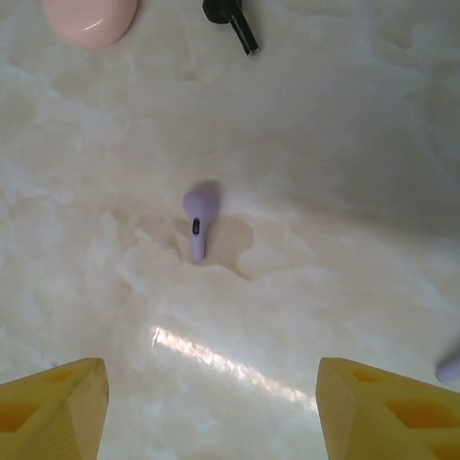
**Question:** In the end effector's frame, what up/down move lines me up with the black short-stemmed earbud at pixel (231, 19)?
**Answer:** Up: 8.5 centimetres.

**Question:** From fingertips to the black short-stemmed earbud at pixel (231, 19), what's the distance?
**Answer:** 13.7 centimetres.

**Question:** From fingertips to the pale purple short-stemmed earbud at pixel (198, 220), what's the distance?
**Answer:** 8.1 centimetres.

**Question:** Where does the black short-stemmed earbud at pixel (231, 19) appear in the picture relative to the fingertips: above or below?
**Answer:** Above.

